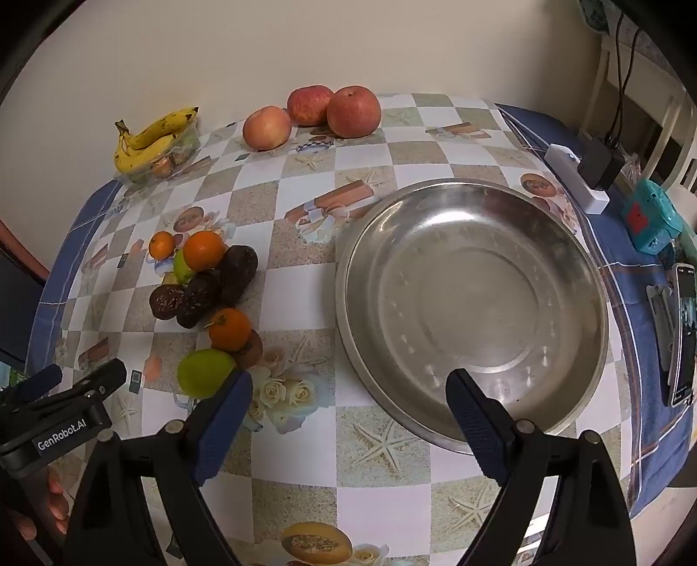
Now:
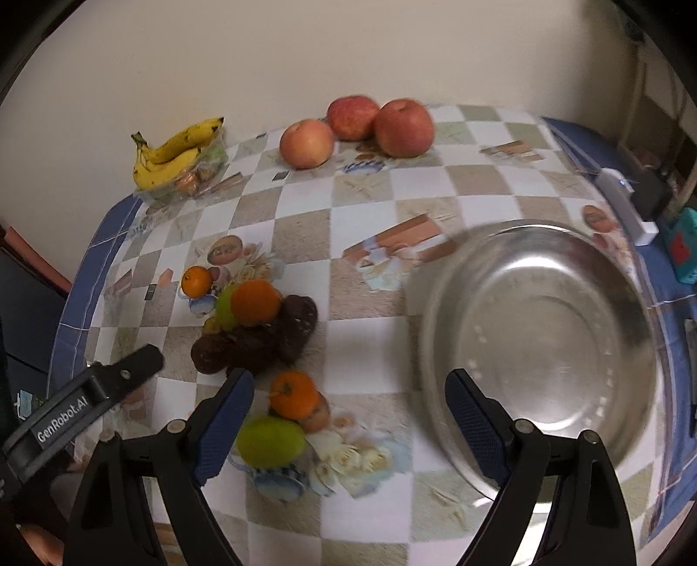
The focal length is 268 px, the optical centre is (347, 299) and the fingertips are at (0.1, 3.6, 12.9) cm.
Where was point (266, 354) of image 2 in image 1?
[210, 296]
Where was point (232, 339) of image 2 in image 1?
[184, 286]
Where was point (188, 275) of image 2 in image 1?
[155, 239]
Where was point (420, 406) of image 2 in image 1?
[341, 341]
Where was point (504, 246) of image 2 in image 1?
[425, 201]
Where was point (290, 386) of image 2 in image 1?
[225, 318]
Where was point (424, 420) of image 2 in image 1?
[345, 355]
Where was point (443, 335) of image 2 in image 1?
[361, 277]
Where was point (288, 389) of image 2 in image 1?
[222, 320]
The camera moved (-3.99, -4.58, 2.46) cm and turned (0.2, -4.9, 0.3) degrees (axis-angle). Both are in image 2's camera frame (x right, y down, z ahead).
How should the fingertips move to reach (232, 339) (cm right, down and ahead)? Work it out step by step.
Same point in image 1: (184, 286)
Lens distortion: too large to triangulate
Estimated depth: about 22.5 cm
Right of the camera: about -10.3 cm
Down from the camera: about 3.6 cm
Offset = (right, down, depth) - fingertips = (-10.3, 3.6, 22.5) - (0.1, 3.6, 12.9) = (-10.4, 0.0, 9.6) cm
Would closing now pinch that exact spot? no
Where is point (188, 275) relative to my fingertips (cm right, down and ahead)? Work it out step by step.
Same point in image 1: (155, 239)
Lens distortion: too large to triangulate
Estimated depth: about 25.5 cm
Right of the camera: about -17.3 cm
Down from the camera: about -2.6 cm
Offset = (right, down, depth) - fingertips = (-17.3, -2.6, 25.5) - (0.1, 3.6, 12.9) = (-17.4, -6.2, 12.6) cm
Would closing now pinch that exact spot? no
